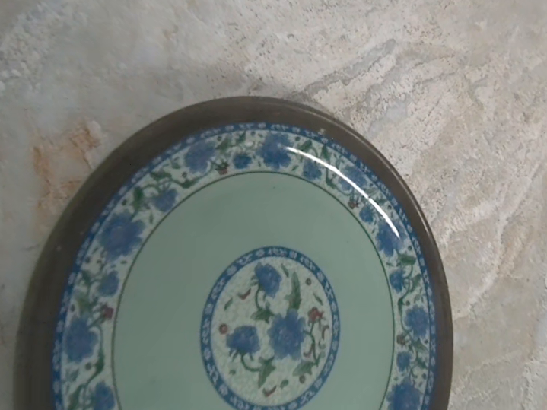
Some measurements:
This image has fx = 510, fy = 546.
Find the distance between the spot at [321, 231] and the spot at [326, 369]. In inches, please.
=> 1.9 inches
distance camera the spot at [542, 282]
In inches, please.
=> 10.3 inches
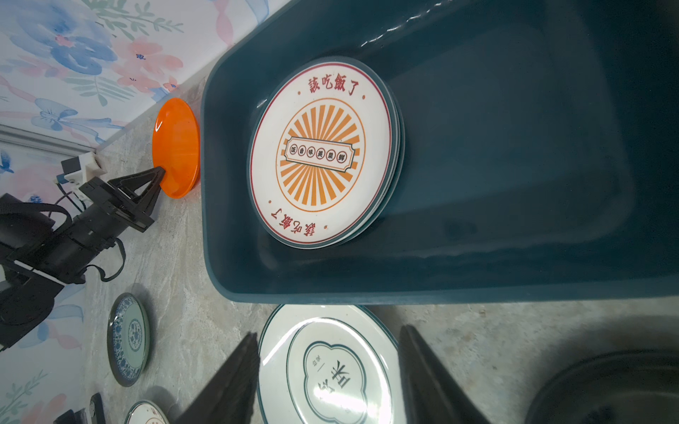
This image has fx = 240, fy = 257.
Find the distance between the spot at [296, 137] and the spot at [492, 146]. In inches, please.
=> 7.4 inches
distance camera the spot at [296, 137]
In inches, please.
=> 10.6 inches
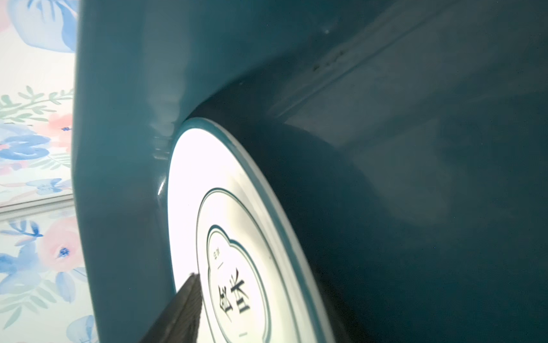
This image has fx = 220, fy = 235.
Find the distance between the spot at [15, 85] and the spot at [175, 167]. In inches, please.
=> 9.5 inches
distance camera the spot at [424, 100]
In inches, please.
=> 2.5 inches
